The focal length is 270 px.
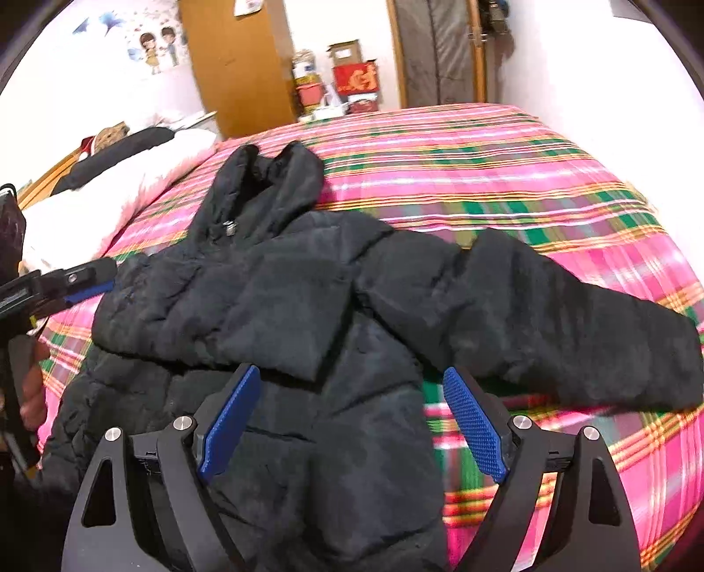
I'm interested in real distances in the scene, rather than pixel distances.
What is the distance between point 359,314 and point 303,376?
7.5 centimetres

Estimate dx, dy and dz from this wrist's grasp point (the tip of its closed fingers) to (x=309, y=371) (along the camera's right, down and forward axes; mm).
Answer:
(-32, 21, 71)

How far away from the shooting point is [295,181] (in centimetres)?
35.7

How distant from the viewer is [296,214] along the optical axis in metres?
0.346

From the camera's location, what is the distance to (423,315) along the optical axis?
20.3cm

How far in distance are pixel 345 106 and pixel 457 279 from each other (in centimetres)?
246.0

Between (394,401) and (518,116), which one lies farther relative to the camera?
(518,116)

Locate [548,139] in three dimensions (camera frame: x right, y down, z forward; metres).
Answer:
(0.527, -0.416, 0.477)

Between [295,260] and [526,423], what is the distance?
262 mm

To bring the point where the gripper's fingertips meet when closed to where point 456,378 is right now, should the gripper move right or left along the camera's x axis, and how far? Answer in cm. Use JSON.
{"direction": "right", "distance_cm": 4.3}

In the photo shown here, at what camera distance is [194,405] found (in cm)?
20.2

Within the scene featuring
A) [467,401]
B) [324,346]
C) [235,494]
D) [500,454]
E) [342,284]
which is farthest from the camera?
[342,284]

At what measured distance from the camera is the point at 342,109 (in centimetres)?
197.2

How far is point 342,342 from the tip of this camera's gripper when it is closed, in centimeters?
9.7

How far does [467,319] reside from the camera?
187mm

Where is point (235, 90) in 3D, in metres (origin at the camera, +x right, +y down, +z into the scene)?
(-0.968, -1.743, 1.646)

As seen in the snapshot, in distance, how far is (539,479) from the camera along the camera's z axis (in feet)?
0.146

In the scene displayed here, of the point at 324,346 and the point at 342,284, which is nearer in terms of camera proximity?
the point at 324,346

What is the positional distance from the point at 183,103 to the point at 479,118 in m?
2.196

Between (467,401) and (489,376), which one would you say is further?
(489,376)

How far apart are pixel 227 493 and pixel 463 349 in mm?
205

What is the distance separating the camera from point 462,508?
14.2 centimetres

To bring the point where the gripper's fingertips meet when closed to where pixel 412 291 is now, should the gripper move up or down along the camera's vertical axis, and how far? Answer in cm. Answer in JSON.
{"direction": "up", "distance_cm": 4.1}

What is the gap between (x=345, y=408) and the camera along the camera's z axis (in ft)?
0.609

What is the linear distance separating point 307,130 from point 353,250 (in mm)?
859

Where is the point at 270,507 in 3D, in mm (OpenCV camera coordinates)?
(-54, 143, 137)

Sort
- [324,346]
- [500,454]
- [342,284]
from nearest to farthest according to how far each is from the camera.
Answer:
[500,454] < [324,346] < [342,284]
